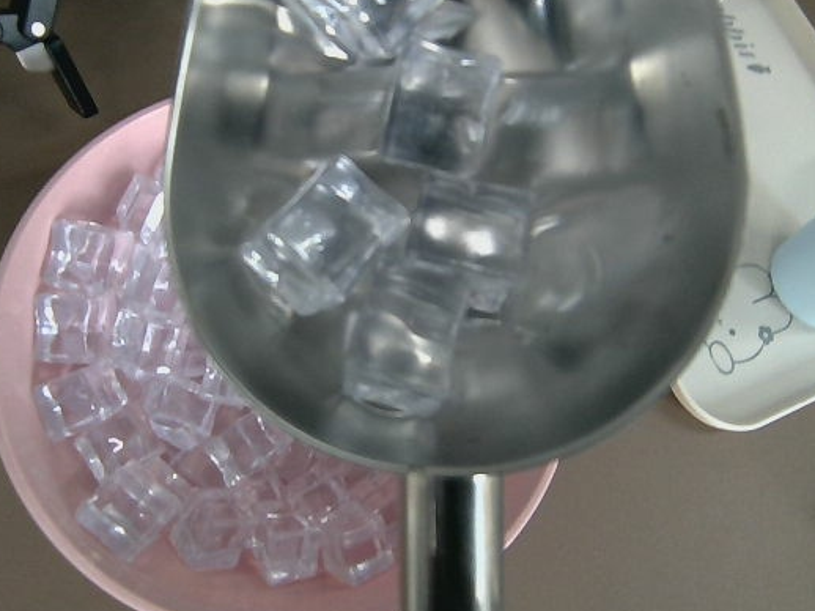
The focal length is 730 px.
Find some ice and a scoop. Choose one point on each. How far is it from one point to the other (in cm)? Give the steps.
Ice: pixel (310, 251), depth ≈ 13.1 cm
Scoop: pixel (636, 230), depth ≈ 12.9 cm
Offset across the image ≈ 5.8 cm
Depth offset = 13.1 - 12.9 = 0.2 cm
Total distance = √(offset across the image² + depth offset²) = √(5.8² + 0.2²) = 5.8 cm
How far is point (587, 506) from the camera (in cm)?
36.4
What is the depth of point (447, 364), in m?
0.126
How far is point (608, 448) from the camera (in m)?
0.378
